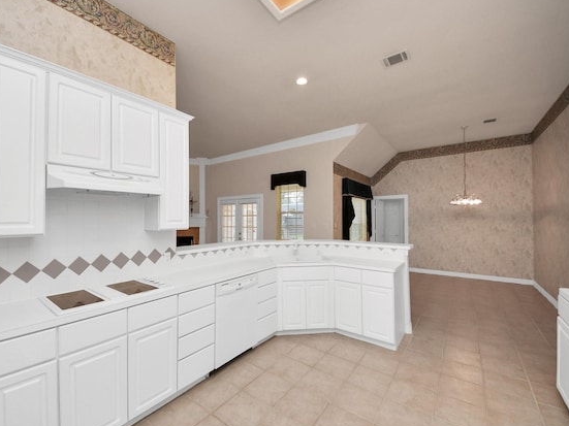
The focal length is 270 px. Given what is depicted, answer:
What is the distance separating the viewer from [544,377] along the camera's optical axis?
2499 millimetres

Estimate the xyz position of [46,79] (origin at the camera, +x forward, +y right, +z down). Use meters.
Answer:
(1.52, -1.45, -0.81)

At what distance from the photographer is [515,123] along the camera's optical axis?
5.18m

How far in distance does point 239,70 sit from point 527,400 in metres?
3.97

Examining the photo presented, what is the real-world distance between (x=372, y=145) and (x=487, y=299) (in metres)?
3.44

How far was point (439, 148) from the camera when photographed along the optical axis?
672 centimetres

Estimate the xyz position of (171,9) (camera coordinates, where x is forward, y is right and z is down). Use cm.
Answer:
(209, -92, -164)

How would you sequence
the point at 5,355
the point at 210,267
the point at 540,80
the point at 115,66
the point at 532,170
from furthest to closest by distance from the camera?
the point at 532,170
the point at 540,80
the point at 210,267
the point at 115,66
the point at 5,355

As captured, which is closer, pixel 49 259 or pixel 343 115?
pixel 49 259

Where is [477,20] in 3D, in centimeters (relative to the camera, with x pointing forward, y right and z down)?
(238, 162, -164)

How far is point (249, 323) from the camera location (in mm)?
2648

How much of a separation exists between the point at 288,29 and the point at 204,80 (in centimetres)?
131

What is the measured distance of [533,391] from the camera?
230 centimetres

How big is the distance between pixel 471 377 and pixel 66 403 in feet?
10.1

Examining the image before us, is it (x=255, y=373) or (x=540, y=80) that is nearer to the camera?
(x=255, y=373)

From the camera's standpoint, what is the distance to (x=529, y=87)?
3721mm

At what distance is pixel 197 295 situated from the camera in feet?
6.95

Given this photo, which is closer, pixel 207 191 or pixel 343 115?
pixel 343 115

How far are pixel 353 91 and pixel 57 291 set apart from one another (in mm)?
3777

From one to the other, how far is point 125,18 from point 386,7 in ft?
6.99

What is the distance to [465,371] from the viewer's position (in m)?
2.55

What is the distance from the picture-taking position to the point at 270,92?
11.6 feet

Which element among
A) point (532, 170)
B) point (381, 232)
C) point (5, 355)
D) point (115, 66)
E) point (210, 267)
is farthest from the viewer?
point (381, 232)
